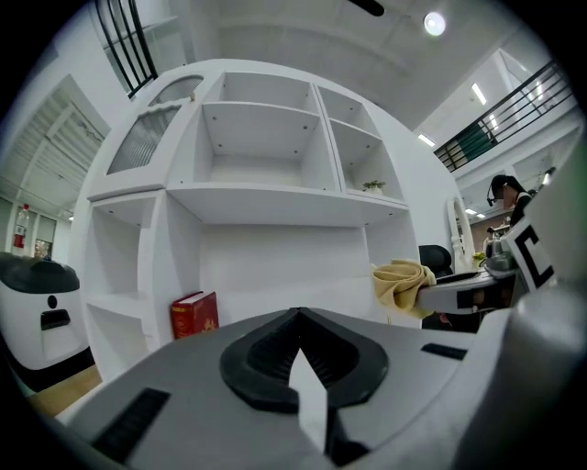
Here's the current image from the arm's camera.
what's the real distance point (394, 126) to the red book at (193, 315)
Options: 185.1 cm | 355.7 cm
185.1 cm
Quick check: how far is point (323, 242) from point (254, 134)?
Options: 168.8 cm | 50.0 cm | 75.0 cm | 112.5 cm
50.0 cm
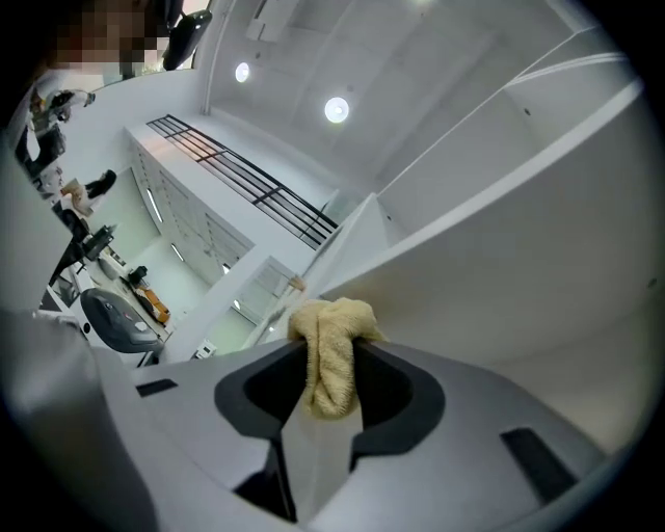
what's the real distance point (363, 307) to point (233, 223)
Options: 672.0 cm | 454.9 cm | 208.5 cm | 308.0 cm
208.5 cm
Quick check: how far is point (253, 259) from the cloth at (333, 344)?
Options: 177.3 cm | 115.4 cm | 272.3 cm
177.3 cm
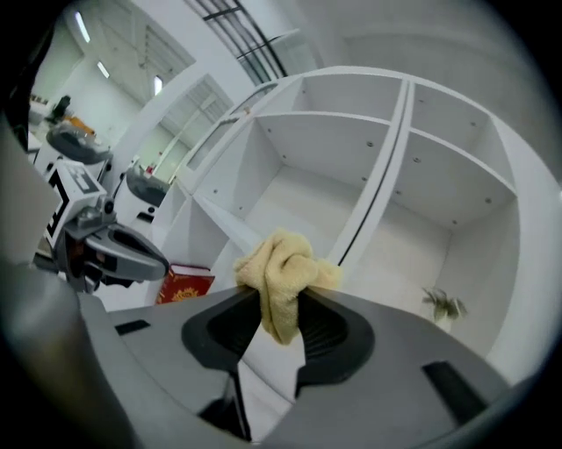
what's the real distance point (252, 143) to the cloth at (281, 274)
Options: 23.0 cm | 44.3 cm
44.3 cm
Quick check: how far is point (219, 158) from point (255, 258)?
Options: 20.5 cm | 36.4 cm
36.4 cm
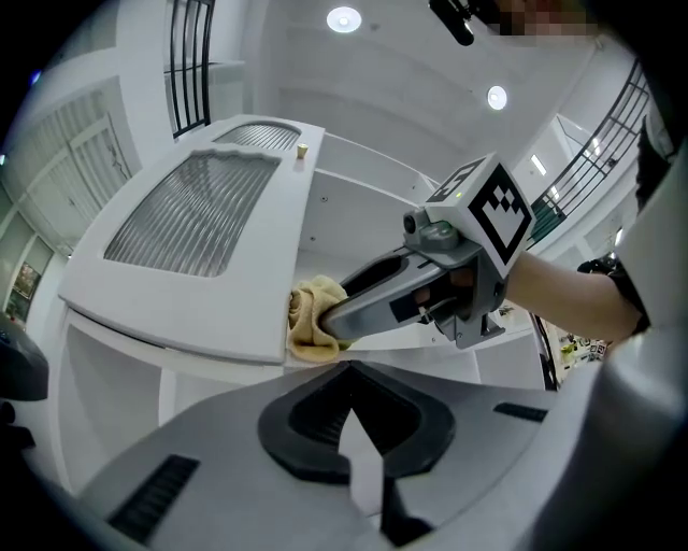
what's the real distance the cloth at (313, 320) to point (397, 146)
Options: 219.4 cm | 128.7 cm | 75.4 cm | 374.1 cm
374.1 cm
Quick check: how far is point (439, 155) from point (405, 196)?
Options: 340.5 cm | 177.4 cm | 92.4 cm | 653.5 cm
340.5 cm
